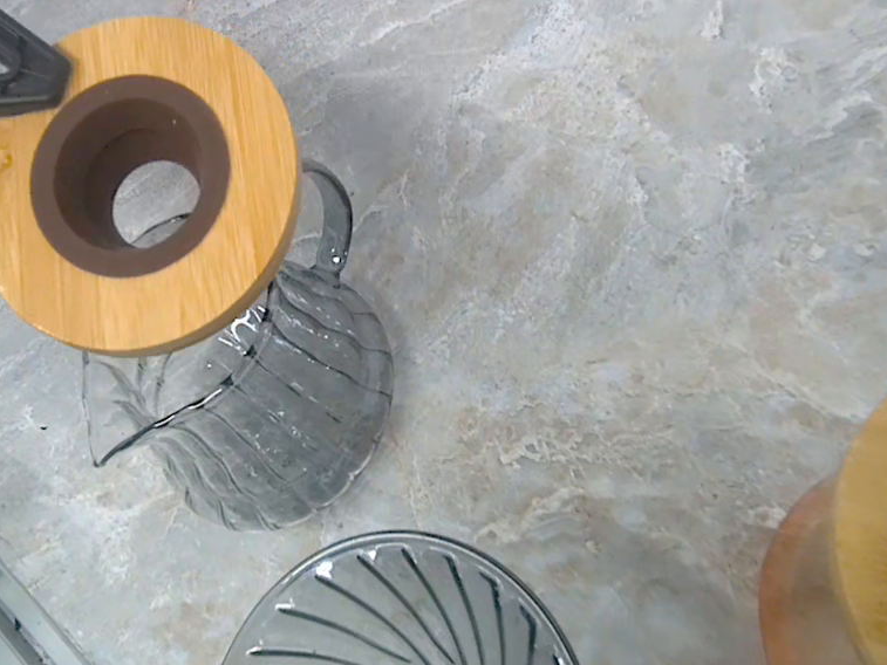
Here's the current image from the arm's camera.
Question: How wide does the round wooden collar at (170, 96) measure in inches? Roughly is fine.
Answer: 4 inches.

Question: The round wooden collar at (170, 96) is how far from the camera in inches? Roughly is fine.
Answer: 10 inches.

